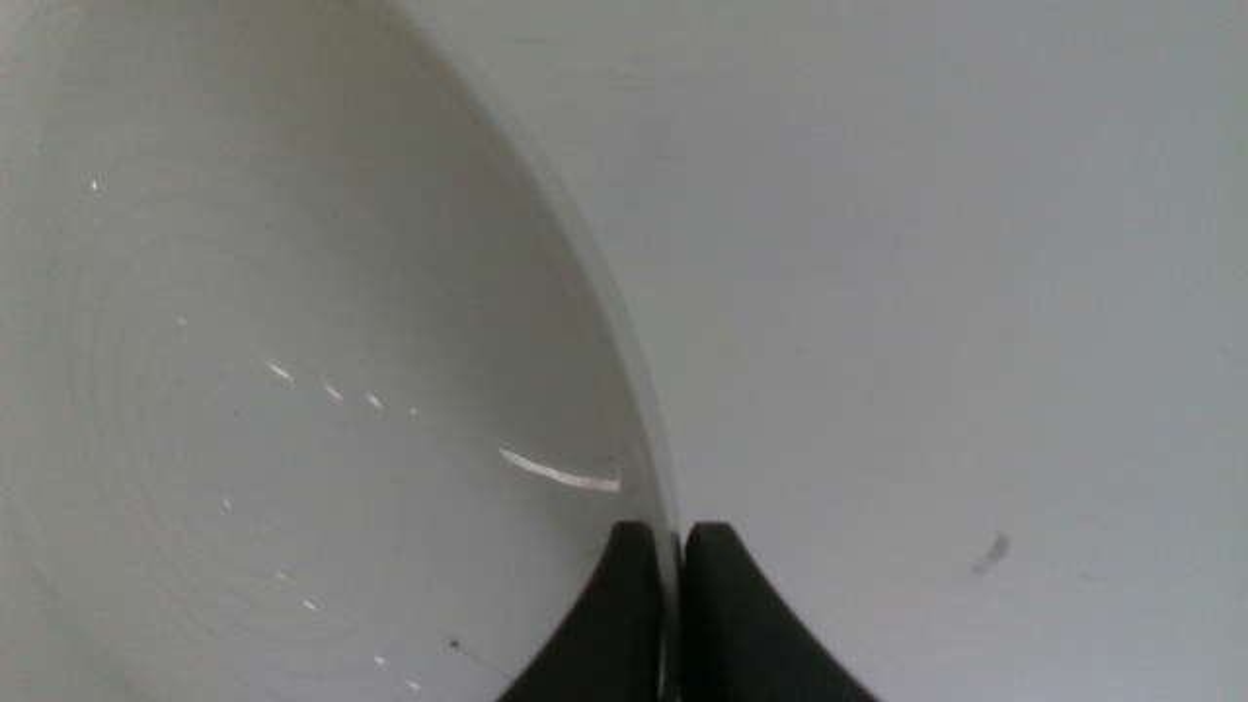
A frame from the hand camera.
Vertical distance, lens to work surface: 25.2cm
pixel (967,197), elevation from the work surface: 0.0cm
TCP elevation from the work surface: 13.5cm
